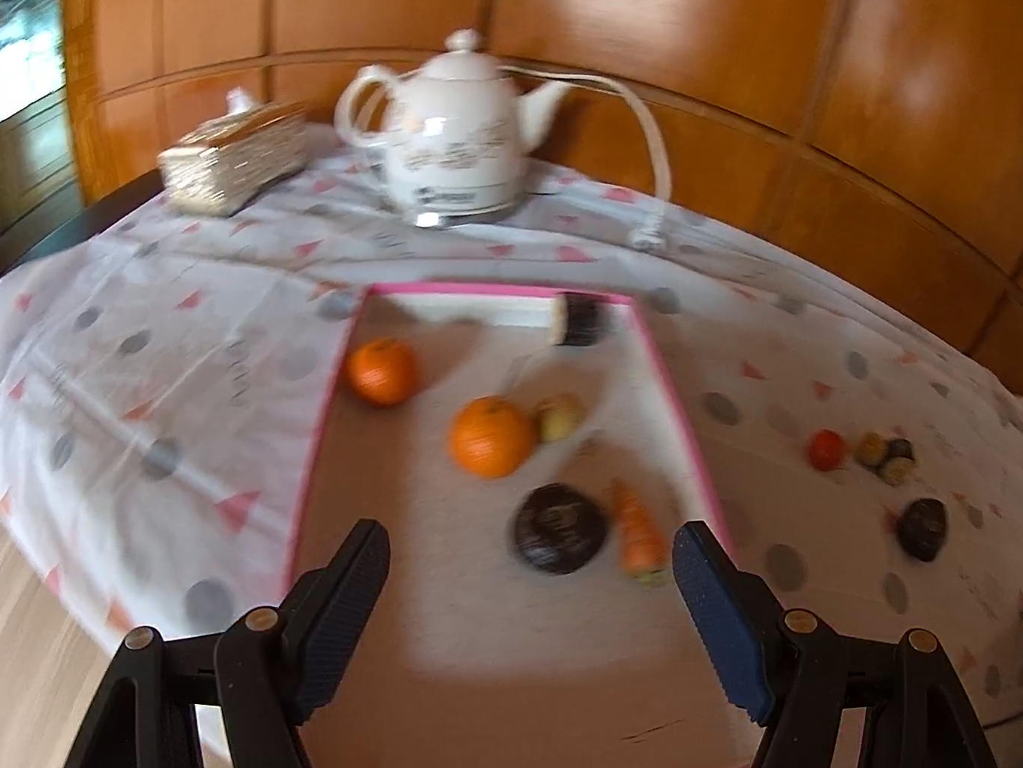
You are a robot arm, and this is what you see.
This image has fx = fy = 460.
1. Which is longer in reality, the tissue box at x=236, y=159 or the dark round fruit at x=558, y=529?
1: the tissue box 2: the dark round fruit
1
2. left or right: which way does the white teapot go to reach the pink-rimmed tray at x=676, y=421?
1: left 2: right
2
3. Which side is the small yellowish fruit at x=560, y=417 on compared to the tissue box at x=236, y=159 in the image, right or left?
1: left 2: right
2
